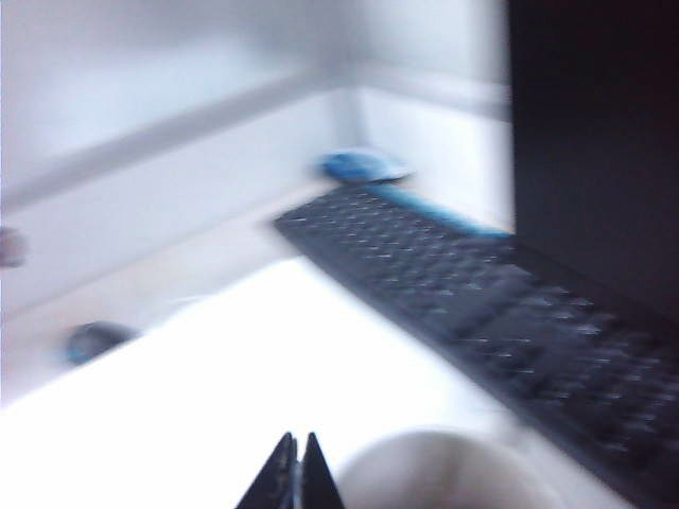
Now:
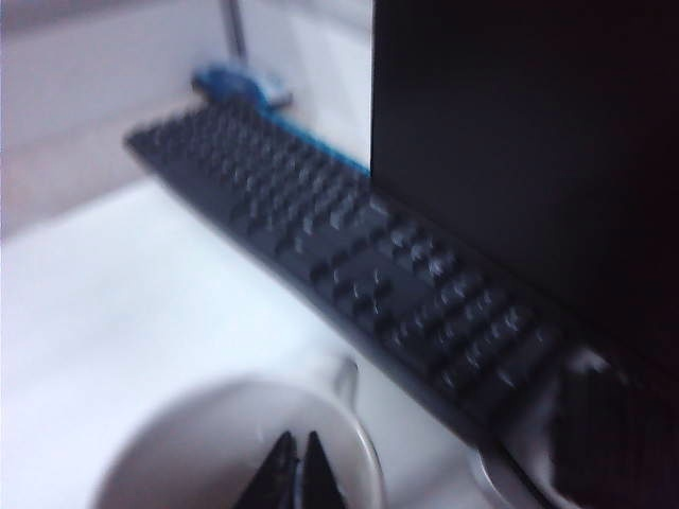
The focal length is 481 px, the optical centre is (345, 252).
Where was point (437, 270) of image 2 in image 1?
[594, 330]
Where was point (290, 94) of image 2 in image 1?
[410, 173]
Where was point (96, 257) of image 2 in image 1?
[254, 330]
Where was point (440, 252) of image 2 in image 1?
[591, 311]
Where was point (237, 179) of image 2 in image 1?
[372, 254]
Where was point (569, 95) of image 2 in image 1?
out of view
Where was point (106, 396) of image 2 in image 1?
hidden
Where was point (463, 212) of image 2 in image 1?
[621, 266]
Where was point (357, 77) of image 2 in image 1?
[476, 149]
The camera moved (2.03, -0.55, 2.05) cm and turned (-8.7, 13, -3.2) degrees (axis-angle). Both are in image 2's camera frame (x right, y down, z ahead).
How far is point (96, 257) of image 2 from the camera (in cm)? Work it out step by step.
In image 1: (254, 330)
Lens distortion: small
Without the rotation = (254, 330) rotated by (8.7, -13, 3.2) degrees = (133, 250)
Parallax in x = 133 - 96 = 37 px
Pixels from centre = 133 - 345 = -212 px
Depth = (focal length * move right - pixels from centre * move ahead) / parallax = (481 * 2.03 - (-212) * 2.05) / 37 = (976.43 - (-434.6)) / 37 = 1411.03 / 37 = 38.1 cm
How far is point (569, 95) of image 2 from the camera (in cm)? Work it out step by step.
In image 1: out of view, so can't triangulate
Estimated depth: about 16.8 cm
